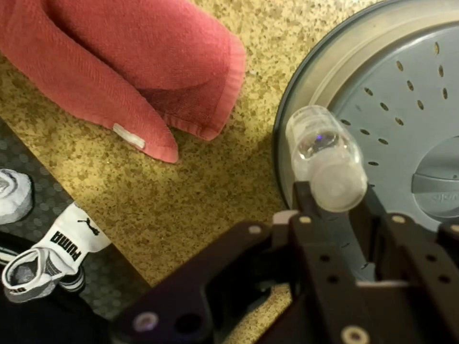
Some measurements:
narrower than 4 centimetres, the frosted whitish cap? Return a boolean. True
